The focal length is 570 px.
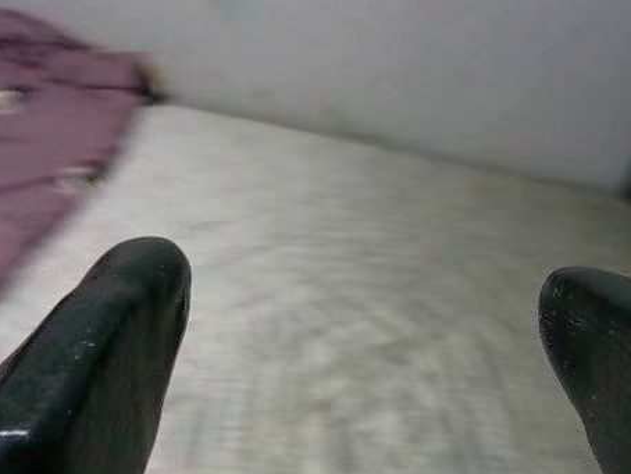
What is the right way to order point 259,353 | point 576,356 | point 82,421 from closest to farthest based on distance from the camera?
1. point 82,421
2. point 576,356
3. point 259,353

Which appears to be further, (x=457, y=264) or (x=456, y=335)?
(x=457, y=264)

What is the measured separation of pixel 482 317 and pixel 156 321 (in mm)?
790

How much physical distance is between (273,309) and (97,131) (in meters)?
0.518

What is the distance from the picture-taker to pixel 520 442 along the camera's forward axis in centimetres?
61.4

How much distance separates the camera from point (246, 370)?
0.626 metres

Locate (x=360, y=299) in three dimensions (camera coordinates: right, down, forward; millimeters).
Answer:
(64, 88, 792)

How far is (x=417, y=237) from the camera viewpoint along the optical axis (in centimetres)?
100.2

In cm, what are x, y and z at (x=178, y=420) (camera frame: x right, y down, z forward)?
(-13.2, 17.7, 54.7)

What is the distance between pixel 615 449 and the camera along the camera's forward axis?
7.8 cm

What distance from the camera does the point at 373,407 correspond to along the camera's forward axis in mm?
613

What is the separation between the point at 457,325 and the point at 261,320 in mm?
278

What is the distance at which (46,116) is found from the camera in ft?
3.336

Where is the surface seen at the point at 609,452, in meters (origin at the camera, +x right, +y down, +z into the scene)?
(0.043, 0.031, 0.080)

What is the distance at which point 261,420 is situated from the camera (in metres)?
0.569

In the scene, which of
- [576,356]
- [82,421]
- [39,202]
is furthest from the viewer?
[39,202]

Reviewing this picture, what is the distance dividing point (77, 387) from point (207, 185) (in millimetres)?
956

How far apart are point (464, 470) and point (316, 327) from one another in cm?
24.7

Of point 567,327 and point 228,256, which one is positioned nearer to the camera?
point 567,327

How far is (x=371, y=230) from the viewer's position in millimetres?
984

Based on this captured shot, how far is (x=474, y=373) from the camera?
703 mm

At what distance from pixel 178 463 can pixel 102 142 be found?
0.649m

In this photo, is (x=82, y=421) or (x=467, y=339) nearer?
(x=82, y=421)
